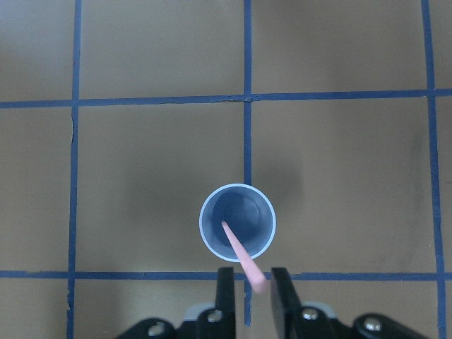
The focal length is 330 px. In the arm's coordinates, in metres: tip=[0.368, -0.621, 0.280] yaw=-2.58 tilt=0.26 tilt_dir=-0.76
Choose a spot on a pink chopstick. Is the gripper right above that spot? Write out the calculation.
Pink chopstick: pixel (256, 278)
Going straight down, the gripper lands at: (251, 262)
Error right in the picture ≈ 0.004 m
Error up in the picture ≈ -0.009 m
Picture right, in the arm's axes = (cos(yaw), sin(yaw)) = (cos(-2.58), sin(-2.58)) = (-0.846, -0.533)
Picture up, in the arm's axes = (-sin(yaw), cos(yaw)) = (0.533, -0.846)
Move = error right · picture right + error up · picture up = 0.004 · (-0.846, -0.533) + (-0.009) · (0.533, -0.846) = (-0.008, 0.005) m
New position = tip + move = (0.368, -0.621) + (-0.008, 0.005) = (0.360, -0.616) m
Length of the move = √((-0.008)² + 0.005²) = 0.009 m
Lined up (within 0.02 m)? 0.009 < 0.02, so yes
